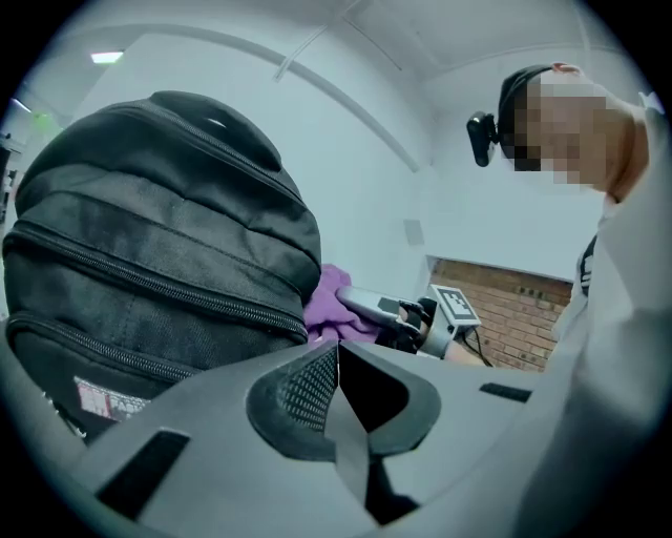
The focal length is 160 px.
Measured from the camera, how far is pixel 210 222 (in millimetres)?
93

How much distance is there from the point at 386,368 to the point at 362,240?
3.137 ft

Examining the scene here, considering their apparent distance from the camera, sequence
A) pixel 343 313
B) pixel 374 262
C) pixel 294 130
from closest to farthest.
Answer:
pixel 343 313, pixel 294 130, pixel 374 262

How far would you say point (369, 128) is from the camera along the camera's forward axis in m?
0.88

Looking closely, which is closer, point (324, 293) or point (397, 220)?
point (324, 293)

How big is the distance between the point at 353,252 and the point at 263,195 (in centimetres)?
86.0

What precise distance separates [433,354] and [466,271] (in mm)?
1295

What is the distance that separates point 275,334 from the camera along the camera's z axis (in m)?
0.10

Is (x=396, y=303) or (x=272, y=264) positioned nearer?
(x=272, y=264)

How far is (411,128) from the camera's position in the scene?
3.420ft

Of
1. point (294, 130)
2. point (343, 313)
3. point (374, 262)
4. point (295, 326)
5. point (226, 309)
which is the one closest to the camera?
point (226, 309)

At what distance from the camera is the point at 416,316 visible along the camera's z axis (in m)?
0.17

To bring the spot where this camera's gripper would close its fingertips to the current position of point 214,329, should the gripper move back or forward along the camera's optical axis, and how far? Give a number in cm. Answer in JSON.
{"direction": "back", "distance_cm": 3.3}

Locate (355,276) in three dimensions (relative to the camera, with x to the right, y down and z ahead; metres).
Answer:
(0.116, 0.077, 0.992)

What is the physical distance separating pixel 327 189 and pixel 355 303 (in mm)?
781

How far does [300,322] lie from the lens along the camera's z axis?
110 mm

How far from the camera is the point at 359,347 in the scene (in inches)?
3.70

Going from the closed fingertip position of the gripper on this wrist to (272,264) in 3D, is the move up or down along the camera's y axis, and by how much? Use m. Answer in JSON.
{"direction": "up", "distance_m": 0.054}

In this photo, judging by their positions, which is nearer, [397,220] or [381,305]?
[381,305]

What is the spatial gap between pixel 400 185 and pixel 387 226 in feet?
1.22

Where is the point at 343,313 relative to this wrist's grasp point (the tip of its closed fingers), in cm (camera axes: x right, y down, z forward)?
(-0.1, -0.1, 5.5)

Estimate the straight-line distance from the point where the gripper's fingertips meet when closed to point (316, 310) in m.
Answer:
0.06

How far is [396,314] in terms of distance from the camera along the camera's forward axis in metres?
0.16

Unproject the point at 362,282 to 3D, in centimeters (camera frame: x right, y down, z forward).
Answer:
(16.9, 11.5, 102.9)

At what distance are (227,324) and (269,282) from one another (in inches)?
1.50

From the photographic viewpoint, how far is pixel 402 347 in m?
0.16

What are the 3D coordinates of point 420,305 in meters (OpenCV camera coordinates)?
(0.099, 0.048, 0.172)
